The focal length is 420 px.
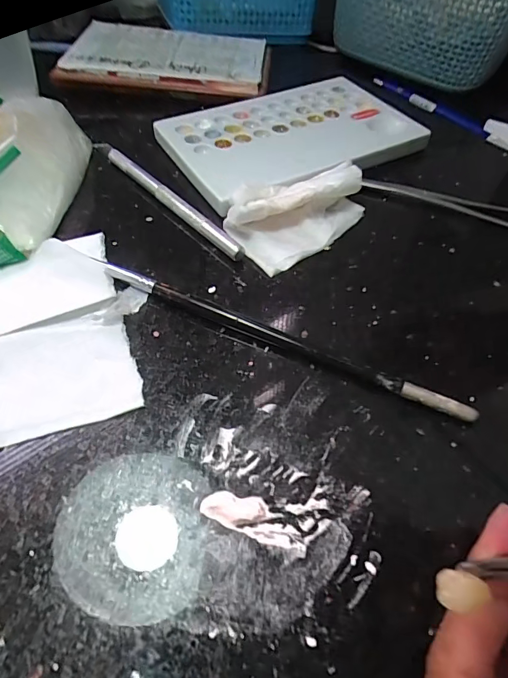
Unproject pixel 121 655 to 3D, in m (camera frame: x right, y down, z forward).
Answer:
(-0.036, 0.086, 0.114)

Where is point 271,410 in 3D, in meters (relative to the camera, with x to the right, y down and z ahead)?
(0.007, 0.027, 0.160)

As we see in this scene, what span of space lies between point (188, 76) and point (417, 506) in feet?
1.017

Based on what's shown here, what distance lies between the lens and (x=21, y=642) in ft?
0.377

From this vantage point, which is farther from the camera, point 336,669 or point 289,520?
point 289,520

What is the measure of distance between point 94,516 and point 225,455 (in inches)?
1.83

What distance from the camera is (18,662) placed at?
0.369ft

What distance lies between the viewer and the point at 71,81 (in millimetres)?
304

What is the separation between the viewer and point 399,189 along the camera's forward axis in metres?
0.241

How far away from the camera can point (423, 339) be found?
18.2 cm

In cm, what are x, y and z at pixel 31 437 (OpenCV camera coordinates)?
(-7.9, 3.5, 14.9)

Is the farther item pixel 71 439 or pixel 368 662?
pixel 71 439

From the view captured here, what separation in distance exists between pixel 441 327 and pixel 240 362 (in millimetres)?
92

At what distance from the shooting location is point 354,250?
21.7 centimetres

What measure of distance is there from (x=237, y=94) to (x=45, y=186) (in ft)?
0.543

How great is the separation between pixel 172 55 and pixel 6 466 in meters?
0.319

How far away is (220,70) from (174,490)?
0.983 ft

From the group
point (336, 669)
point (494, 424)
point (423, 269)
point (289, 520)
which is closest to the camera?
point (336, 669)

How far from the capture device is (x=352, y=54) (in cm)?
41.3

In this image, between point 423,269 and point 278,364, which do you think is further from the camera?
point 423,269

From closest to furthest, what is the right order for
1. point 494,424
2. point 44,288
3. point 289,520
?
point 289,520, point 494,424, point 44,288

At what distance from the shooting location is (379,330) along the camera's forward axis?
18.6 cm

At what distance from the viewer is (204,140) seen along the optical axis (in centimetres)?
25.7
